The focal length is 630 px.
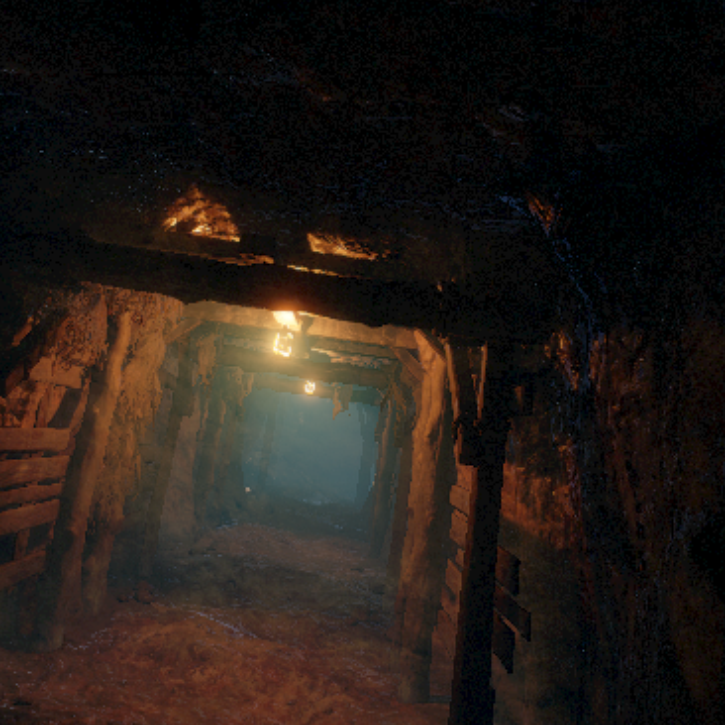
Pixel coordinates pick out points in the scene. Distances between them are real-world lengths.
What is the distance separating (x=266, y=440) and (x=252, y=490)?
2227 mm

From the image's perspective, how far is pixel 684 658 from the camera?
9.68 feet

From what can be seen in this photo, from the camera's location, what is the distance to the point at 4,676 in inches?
265

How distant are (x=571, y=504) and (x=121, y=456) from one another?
19.7ft

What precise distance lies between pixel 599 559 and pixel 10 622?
6664 mm

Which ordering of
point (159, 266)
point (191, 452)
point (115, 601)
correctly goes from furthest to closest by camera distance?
1. point (191, 452)
2. point (115, 601)
3. point (159, 266)

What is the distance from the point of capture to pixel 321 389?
59.1ft

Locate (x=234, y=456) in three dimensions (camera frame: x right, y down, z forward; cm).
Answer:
(-419, 298, 2114)

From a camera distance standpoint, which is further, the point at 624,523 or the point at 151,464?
the point at 151,464

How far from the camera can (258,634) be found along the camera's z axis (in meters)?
9.04

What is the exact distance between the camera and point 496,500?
16.8 feet

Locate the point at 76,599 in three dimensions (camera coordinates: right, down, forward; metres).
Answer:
(-3.67, 2.98, 8.46)

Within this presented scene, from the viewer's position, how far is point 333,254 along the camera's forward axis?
5.70 meters

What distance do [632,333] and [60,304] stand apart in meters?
5.07

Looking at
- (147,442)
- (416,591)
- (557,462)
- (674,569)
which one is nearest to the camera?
(674,569)

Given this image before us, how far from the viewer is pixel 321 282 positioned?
16.4ft

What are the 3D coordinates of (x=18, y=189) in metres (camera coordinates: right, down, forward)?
(-2.84, -1.43, 5.02)

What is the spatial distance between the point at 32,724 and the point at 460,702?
3.58 metres

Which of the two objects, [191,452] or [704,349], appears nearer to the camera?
[704,349]

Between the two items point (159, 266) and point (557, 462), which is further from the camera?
point (557, 462)

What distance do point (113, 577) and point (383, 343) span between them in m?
6.00

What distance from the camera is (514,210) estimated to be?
4.58 m

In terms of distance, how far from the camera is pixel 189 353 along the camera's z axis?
35.1 feet
